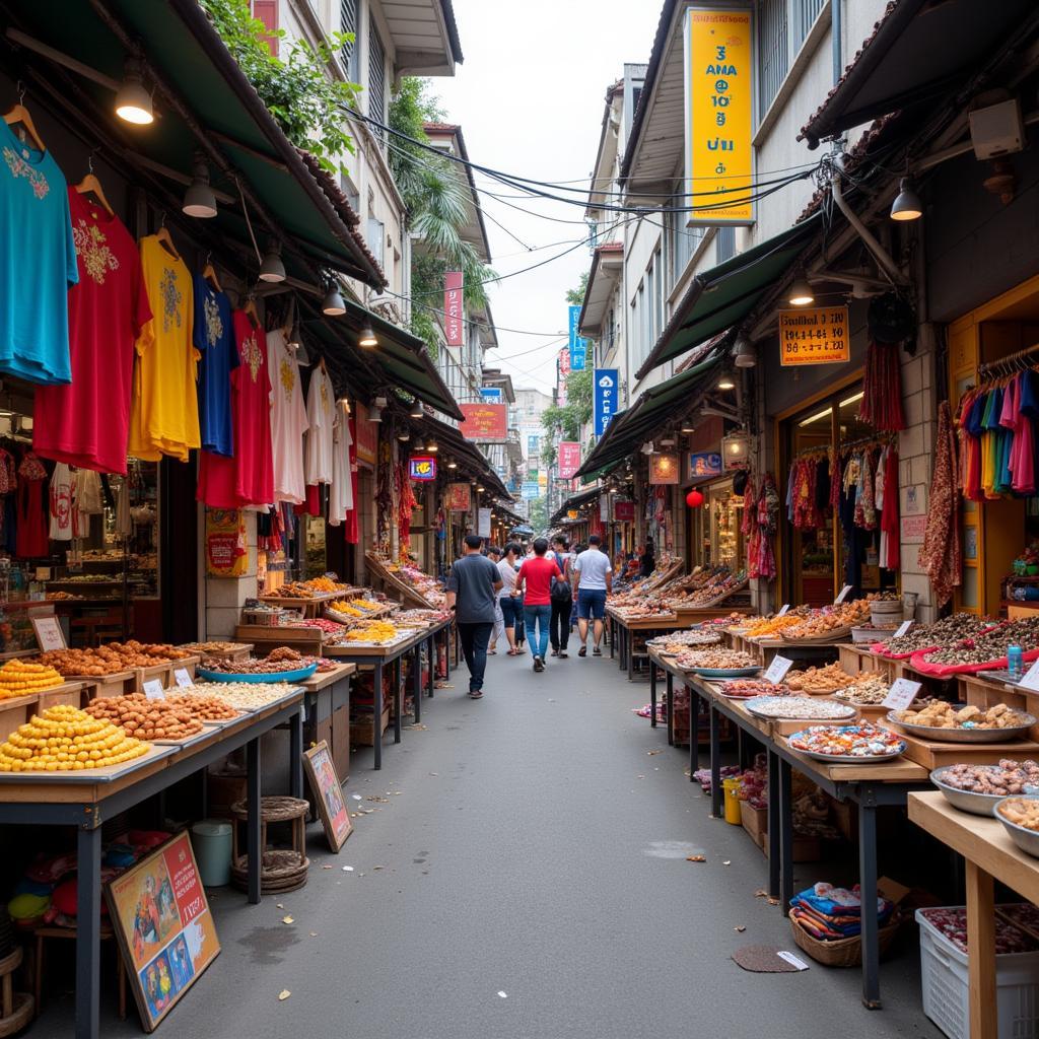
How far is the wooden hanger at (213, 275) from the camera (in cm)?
643.0
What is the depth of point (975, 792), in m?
3.363
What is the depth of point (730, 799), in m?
6.855
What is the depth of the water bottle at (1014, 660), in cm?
456.6
